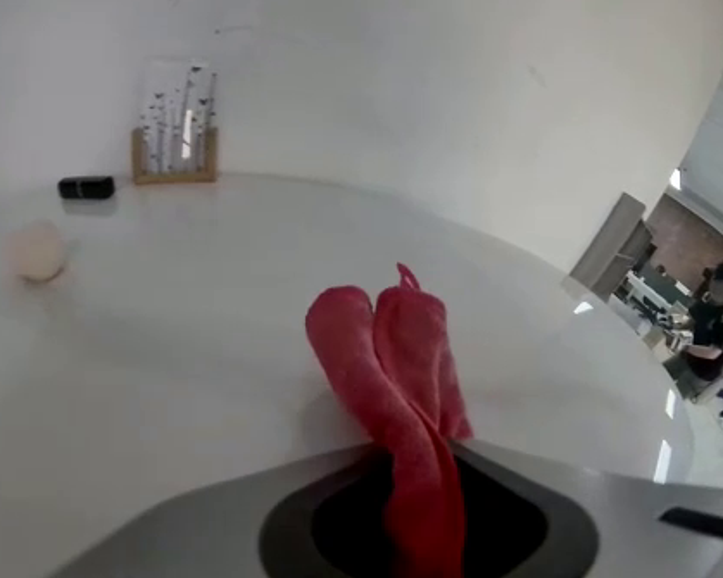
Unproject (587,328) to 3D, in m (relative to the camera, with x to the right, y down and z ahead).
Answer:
(0.292, 0.047, 0.257)

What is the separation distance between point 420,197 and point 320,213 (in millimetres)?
237

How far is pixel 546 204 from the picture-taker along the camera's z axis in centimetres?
61.9

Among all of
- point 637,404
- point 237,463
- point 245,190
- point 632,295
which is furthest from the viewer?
point 632,295

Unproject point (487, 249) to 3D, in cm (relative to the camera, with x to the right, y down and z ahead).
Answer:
(19.0, -6.5, 36.8)

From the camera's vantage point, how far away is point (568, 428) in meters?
0.13

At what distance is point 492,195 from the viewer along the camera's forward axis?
1.735ft

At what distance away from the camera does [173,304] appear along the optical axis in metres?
0.15

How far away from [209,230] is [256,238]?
0.04 meters

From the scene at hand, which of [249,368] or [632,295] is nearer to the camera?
[249,368]

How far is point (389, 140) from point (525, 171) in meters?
0.37

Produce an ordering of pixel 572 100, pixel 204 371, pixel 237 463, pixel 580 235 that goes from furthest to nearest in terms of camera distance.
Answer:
pixel 580 235 > pixel 572 100 > pixel 204 371 > pixel 237 463

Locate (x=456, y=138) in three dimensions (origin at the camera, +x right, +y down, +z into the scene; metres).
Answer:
(0.157, -0.272, 0.414)

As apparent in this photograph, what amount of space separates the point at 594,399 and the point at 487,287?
16.1cm

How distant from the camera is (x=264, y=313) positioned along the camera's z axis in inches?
6.51

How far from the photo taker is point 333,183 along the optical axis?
1.297ft

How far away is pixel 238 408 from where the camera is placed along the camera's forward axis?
0.11 meters

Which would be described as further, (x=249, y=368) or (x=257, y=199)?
(x=257, y=199)

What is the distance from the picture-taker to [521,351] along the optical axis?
0.631ft

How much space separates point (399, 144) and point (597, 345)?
0.41m

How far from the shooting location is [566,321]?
0.26 m

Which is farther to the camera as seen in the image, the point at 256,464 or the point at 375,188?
the point at 375,188

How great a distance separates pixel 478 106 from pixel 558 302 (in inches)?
14.42
